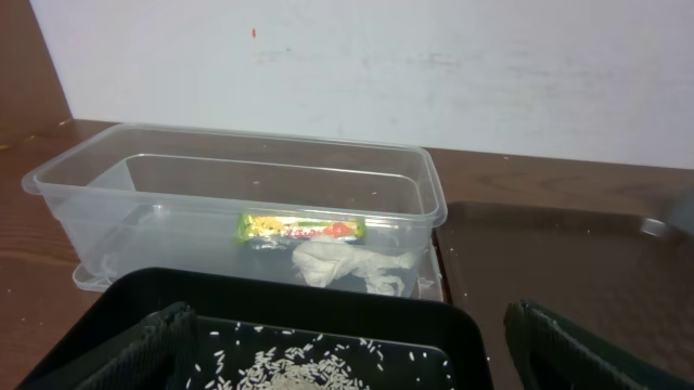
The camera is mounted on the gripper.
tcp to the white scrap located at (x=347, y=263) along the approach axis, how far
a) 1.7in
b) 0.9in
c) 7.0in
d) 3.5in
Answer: c
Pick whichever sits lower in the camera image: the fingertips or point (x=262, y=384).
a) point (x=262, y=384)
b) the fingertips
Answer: a
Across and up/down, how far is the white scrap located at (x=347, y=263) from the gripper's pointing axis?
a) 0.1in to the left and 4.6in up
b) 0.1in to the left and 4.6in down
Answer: b
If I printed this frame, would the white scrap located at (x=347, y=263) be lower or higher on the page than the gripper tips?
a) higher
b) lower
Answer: a
